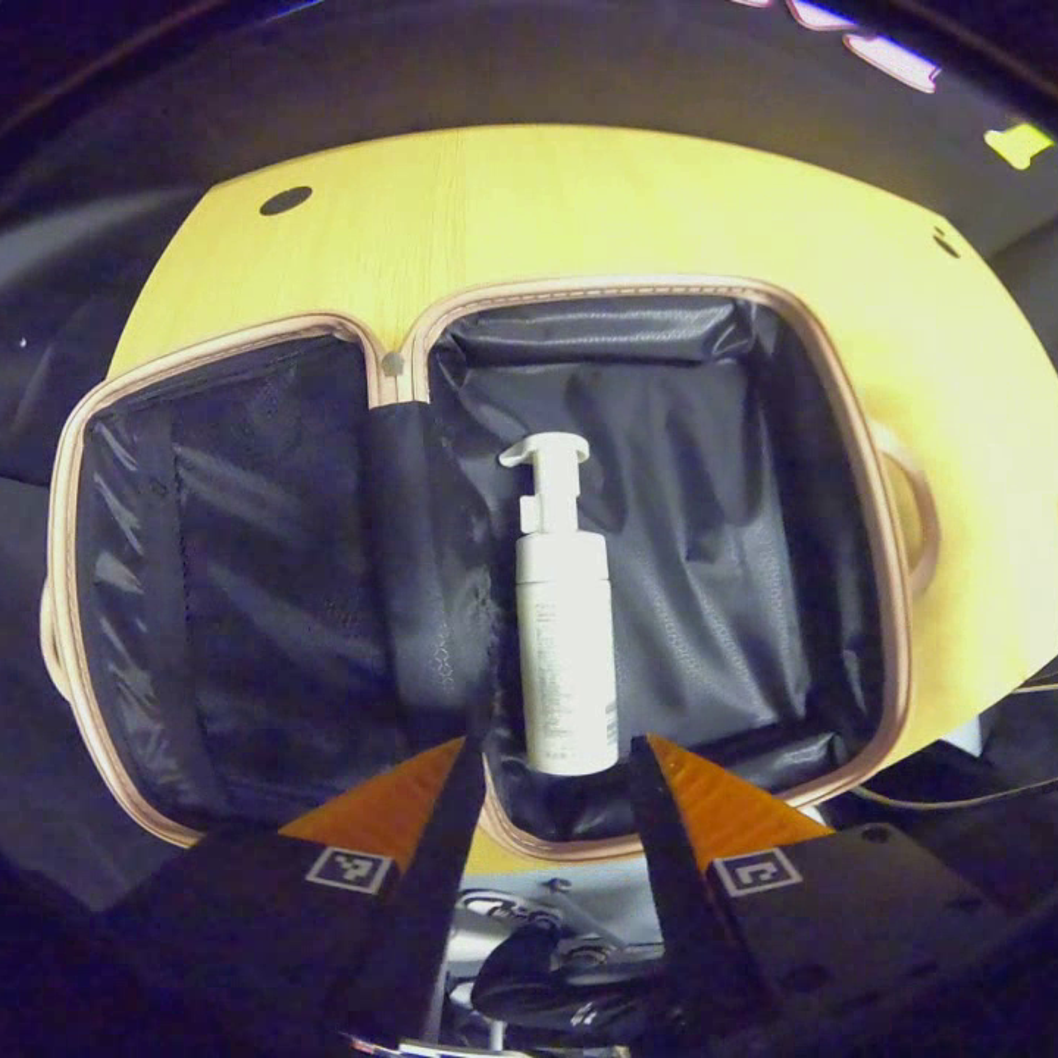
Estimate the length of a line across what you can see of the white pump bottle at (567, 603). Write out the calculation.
Physical span ≈ 4.2 cm
Opposite edges: (518, 608), (608, 599)
Apparent span = √((608 − 518)² + (608 − 599)²) = 90 px
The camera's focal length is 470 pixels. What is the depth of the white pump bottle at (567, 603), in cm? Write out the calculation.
Depth = focal length × physical span ÷ apparent span = 470 × 4.2 ÷ 90 = 21.9 cm
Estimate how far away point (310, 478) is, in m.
0.205
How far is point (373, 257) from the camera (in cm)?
28.9
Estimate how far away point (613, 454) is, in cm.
25.9
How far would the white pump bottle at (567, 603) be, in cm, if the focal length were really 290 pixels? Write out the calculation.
Depth = focal length × physical span ÷ apparent span = 290 × 4.2 ÷ 90 = 13.5 cm
